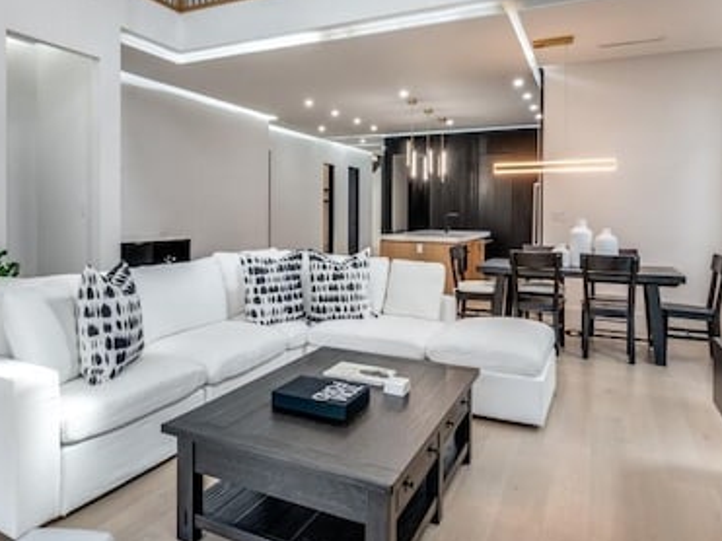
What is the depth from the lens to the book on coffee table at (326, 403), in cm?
208.4
